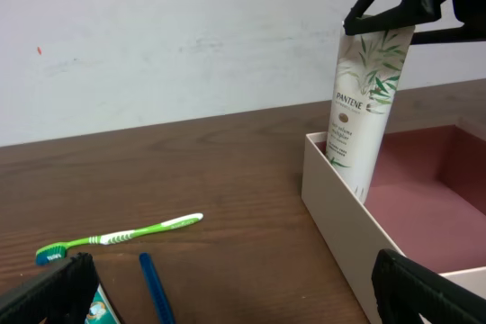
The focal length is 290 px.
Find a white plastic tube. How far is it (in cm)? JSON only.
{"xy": [373, 50], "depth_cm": 22.7}
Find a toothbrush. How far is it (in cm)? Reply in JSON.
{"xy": [51, 252], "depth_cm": 31.4}
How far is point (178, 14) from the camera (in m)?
0.511
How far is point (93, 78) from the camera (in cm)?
54.0
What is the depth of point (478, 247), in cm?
28.9
